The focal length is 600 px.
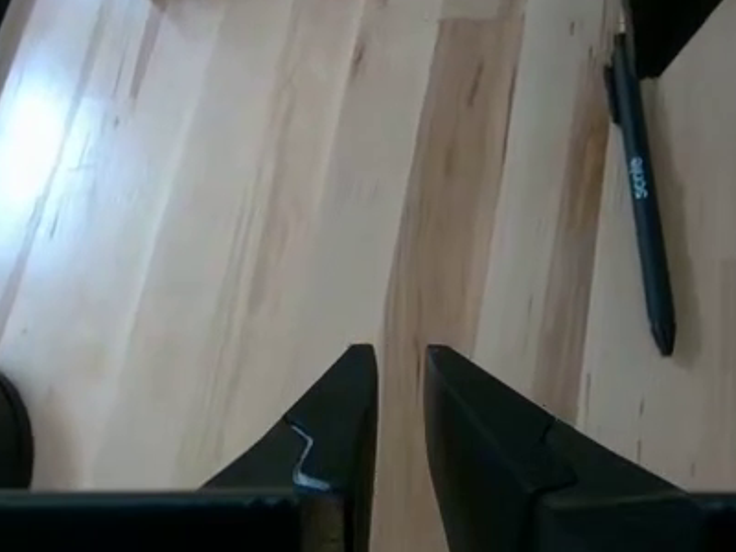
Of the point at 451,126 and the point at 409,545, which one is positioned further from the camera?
the point at 451,126

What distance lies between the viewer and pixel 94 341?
315 mm

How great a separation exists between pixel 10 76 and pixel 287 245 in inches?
10.01

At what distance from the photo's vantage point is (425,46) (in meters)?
0.307

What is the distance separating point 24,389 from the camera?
0.320 metres

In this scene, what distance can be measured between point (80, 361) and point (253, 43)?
0.664ft

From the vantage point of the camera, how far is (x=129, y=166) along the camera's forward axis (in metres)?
0.342

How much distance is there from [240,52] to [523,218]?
0.192 meters

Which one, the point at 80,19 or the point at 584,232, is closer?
the point at 584,232

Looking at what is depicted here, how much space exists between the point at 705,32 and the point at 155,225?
28.6 cm

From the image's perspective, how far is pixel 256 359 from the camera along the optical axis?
286 mm

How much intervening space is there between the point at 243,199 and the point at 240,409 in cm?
10.9

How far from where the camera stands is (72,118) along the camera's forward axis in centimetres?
36.7

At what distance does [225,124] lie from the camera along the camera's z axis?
1.085 ft

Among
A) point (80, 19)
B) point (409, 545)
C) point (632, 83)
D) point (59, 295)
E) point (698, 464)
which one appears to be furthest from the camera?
point (80, 19)

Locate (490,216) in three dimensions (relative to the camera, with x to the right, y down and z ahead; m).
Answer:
(0.056, -0.027, 0.273)

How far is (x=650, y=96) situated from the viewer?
0.872 feet

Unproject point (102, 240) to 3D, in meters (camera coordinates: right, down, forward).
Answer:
(-0.150, -0.020, 0.333)

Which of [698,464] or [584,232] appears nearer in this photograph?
[698,464]

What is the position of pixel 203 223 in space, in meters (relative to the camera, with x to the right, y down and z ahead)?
(-0.088, -0.028, 0.317)

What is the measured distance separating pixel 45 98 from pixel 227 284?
0.648ft

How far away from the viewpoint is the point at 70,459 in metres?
0.298

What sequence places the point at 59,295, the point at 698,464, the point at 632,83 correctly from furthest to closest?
1. the point at 59,295
2. the point at 632,83
3. the point at 698,464
